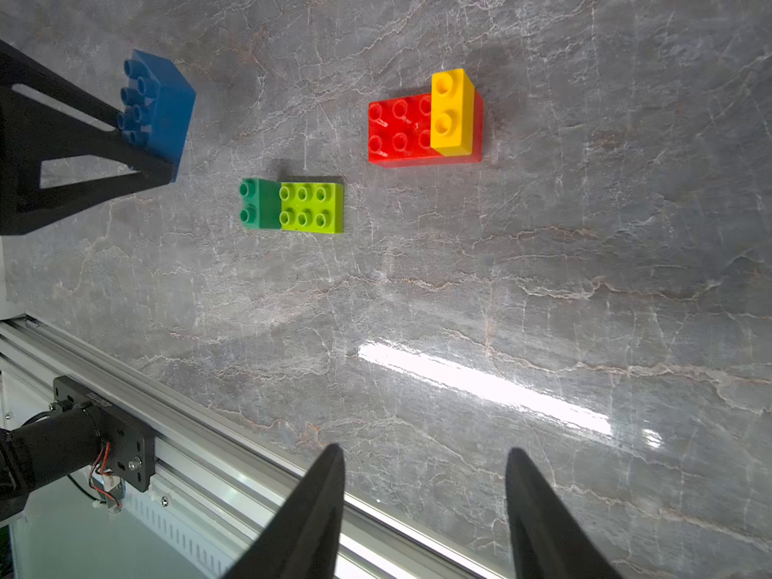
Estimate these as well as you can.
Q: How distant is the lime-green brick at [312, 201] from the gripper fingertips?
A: 18.0 centimeters.
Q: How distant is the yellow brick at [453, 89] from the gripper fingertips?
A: 14.3 centimeters.
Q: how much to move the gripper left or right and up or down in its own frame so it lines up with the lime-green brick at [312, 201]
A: Left: 7.6 centimeters, up: 3.3 centimeters.
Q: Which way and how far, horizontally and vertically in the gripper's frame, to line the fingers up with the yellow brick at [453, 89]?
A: Right: 1.4 centimeters, up: 9.4 centimeters.
